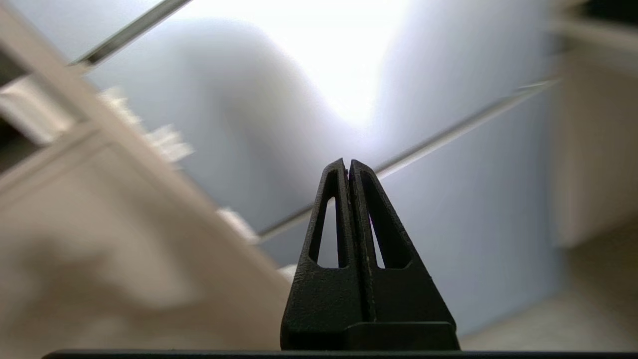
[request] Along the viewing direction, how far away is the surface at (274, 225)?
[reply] ~625 millimetres
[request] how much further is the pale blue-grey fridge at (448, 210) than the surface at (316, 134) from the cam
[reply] ~156 millimetres
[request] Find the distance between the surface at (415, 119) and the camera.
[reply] ~547 millimetres
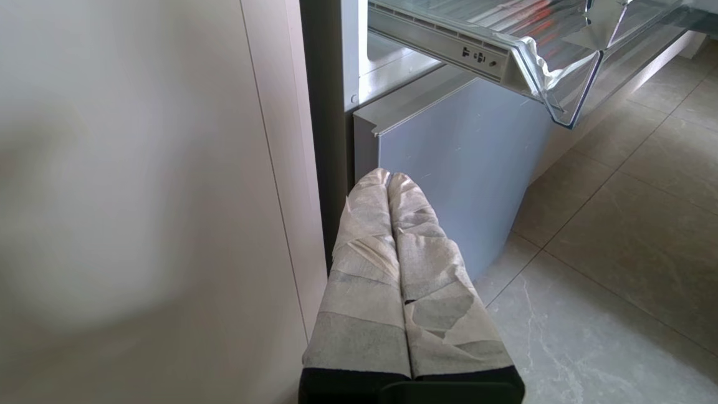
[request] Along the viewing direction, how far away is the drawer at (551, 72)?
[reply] ~429 millimetres
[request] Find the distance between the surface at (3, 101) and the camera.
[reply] ~273 millimetres
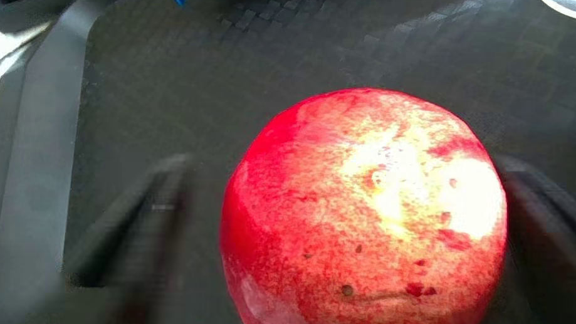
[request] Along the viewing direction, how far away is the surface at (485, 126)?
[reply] ~155 millimetres
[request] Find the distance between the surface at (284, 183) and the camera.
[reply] ~90 millimetres
